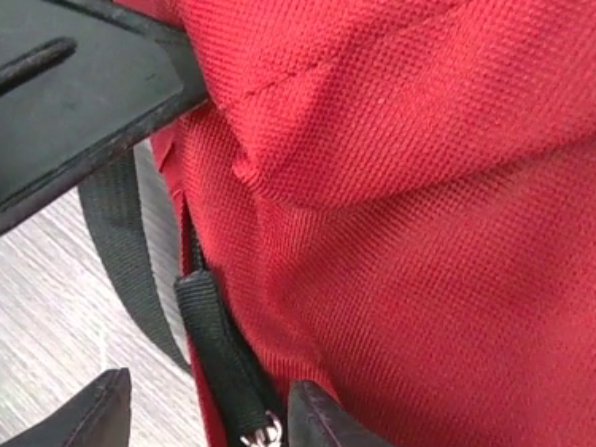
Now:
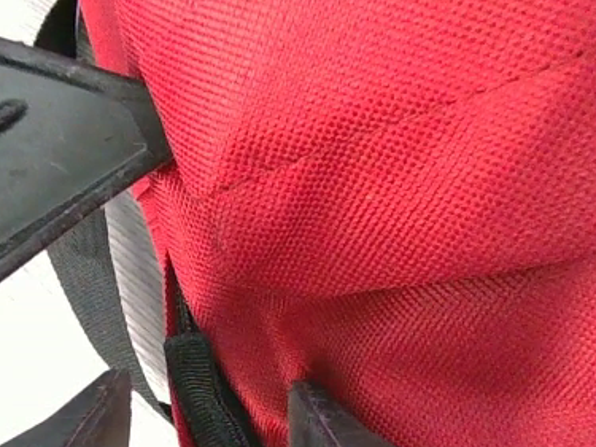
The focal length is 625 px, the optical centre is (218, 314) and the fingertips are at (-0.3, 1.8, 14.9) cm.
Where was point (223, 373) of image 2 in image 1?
[231, 308]
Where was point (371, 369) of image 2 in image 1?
[380, 283]
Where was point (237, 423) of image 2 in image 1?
[247, 360]
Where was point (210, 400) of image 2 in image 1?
[220, 338]
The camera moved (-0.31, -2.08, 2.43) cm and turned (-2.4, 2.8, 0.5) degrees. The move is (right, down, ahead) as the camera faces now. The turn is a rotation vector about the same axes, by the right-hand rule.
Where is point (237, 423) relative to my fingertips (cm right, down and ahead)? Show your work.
Match in image 1: (247, 360)
Lens distortion: small
Corrected for the turn = (247, 360) rotated by (2.4, -2.8, -0.5) degrees = (217, 334)
Disparity in y = 334 - 423 = -89 px
Pixels from centre = 334 - 314 = 20 px
Depth = (focal length · move down - pixels from centre · move ahead) / disparity = (625 · (-2.08) - 20 · 2.43) / (-89) = (-1300 - 48.6) / (-89) = -1348.6 / (-89) = 15.2 cm
Right of the camera = (x - centre x) · depth / focal length = (237 - 218) · 15.2 / 625 = 0.5 cm
Down from the camera = (y - centre y) · depth / focal length = (423 - 314) · 15.2 / 625 = 2.7 cm
From the fingertips = (right, down, depth) - fingertips = (0.5, 2.7, 15.2) - (-0.3, 1.8, 14.9) = (0.8, 0.9, 0.3) cm
Between the fingers? yes
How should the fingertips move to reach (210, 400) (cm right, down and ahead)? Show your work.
Match in image 1: (220, 338)
Lens distortion: small
Corrected for the turn = (220, 338) rotated by (2.4, -2.8, -0.5) degrees = (190, 312)
Disparity in y = 312 - 400 = -88 px
Pixels from centre = 312 - 314 = -2 px
Depth = (focal length · move down - pixels from centre · move ahead) / disparity = (625 · (-2.08) - (-2) · 2.43) / (-88) = (-1300 - (-4.86)) / (-88) = -1295.14 / (-88) = 14.7 cm
Right of the camera = (x - centre x) · depth / focal length = (210 - 218) · 14.7 / 625 = -0.2 cm
Down from the camera = (y - centre y) · depth / focal length = (400 - 314) · 14.7 / 625 = 2.0 cm
From the fingertips = (right, down, depth) - fingertips = (-0.2, 2.0, 14.7) - (-0.3, 1.8, 14.9) = (0.1, 0.2, -0.2) cm
Between the fingers? yes
